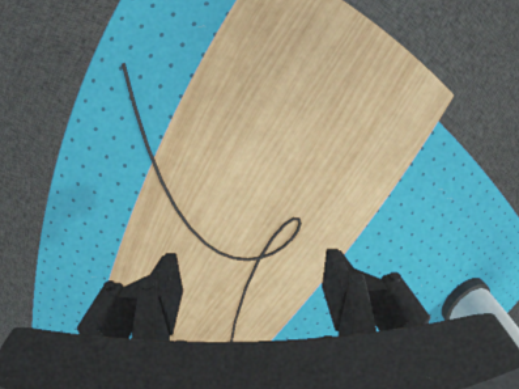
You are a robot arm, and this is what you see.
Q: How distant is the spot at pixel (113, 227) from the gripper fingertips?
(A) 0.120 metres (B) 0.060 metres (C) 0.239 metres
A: C
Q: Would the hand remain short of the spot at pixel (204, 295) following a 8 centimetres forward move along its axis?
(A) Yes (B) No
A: A
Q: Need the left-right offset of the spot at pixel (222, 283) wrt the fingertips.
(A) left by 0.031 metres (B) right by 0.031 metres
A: A
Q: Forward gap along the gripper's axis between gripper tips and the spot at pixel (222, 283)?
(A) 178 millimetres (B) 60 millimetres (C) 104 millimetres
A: A
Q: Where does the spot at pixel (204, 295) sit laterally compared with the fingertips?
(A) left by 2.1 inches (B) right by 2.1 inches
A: A
